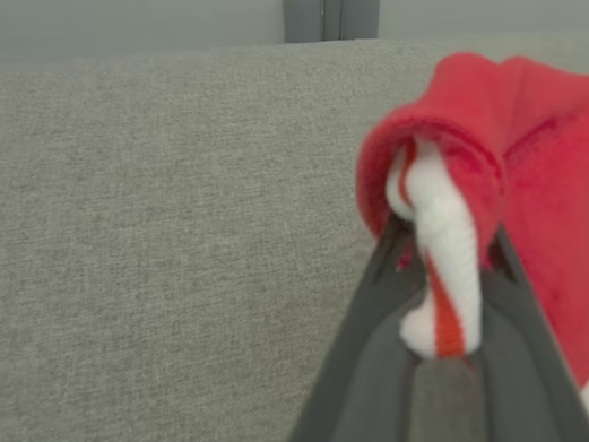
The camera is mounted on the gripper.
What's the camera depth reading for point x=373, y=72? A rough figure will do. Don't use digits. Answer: Twenty-eight centimetres
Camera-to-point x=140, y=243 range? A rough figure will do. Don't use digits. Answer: Twenty-one centimetres
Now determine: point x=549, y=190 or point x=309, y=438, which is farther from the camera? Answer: Point x=549, y=190
